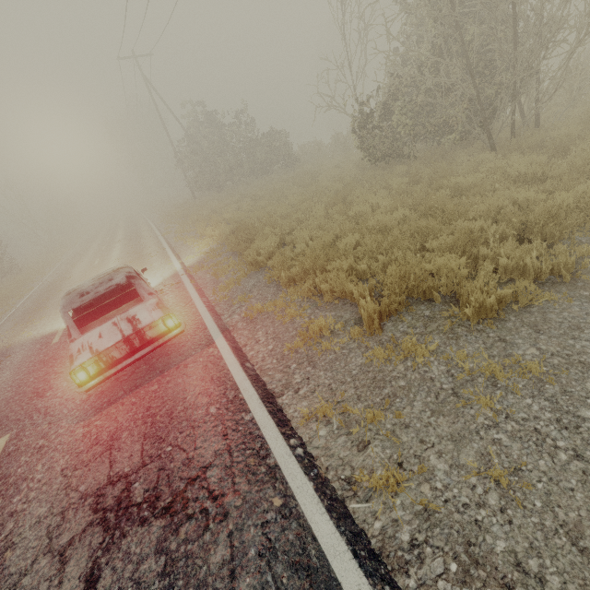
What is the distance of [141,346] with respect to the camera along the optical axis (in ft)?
15.2

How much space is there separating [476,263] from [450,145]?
8977 millimetres

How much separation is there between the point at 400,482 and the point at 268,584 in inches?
49.0

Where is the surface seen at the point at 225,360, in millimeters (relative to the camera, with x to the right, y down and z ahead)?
(-1119, 1060, 4742)

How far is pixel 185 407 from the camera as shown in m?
4.04

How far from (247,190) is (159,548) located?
22245mm

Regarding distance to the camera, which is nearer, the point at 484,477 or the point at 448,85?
the point at 484,477

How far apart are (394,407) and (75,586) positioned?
3.30 metres

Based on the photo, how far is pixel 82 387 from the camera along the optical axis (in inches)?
169

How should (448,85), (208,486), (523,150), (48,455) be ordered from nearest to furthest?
(208,486)
(48,455)
(523,150)
(448,85)

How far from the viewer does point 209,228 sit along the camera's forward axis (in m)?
13.5

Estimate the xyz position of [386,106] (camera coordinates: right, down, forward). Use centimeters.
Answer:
(364, -748, 1171)

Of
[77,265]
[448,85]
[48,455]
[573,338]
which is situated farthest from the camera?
[77,265]

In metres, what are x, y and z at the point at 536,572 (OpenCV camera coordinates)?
(1.57, 1.81, 1.92)

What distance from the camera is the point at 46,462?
394 cm

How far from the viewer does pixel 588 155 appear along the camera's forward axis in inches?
258

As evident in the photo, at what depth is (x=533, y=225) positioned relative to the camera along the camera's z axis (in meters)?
5.19

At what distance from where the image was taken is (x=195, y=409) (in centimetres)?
395

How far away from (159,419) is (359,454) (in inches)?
106

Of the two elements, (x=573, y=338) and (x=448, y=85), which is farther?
(x=448, y=85)

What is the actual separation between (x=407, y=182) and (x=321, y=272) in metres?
5.77

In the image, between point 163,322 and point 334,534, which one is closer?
point 334,534

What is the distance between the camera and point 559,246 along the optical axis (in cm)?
475
